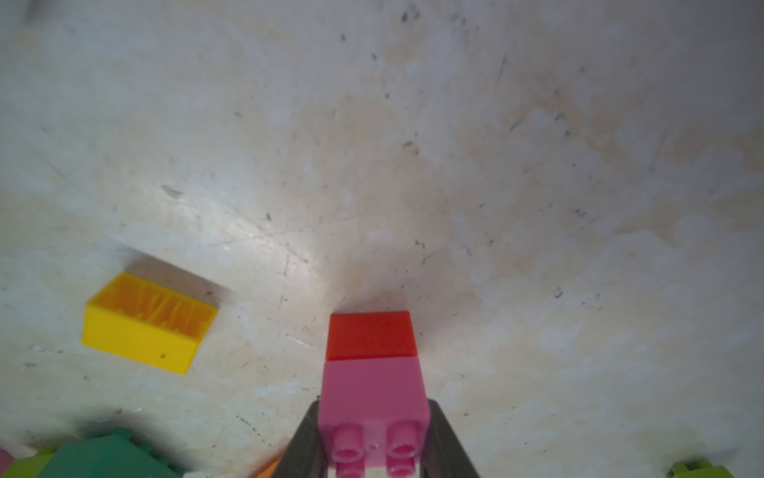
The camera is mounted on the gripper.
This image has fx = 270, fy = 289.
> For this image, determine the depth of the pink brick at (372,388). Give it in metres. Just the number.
0.081
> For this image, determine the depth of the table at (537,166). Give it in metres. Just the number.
0.078
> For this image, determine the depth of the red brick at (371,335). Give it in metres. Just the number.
0.096
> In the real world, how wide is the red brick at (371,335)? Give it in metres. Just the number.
0.016
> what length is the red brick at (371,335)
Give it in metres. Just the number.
0.031
